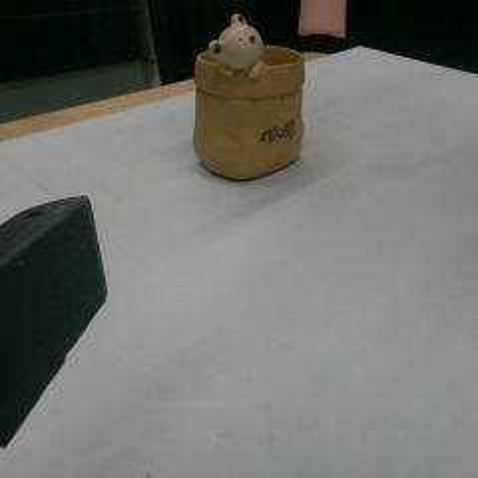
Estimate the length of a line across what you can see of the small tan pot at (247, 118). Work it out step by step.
Actual span ~ 7.4 cm
Edges: (196, 97), (301, 97)
Span in pixels = 301 - 196 = 105 px
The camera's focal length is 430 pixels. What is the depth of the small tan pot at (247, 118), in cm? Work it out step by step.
Distance = focal length * actual span / span in pixels = 430 * 7.4 / 105 = 30.3 cm
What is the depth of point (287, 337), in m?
0.197
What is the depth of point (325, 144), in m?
0.372
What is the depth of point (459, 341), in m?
0.198
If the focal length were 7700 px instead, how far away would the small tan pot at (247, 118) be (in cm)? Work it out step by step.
Distance = focal length * actual span / span in pixels = 7700 * 7.4 / 105 = 542.7 cm
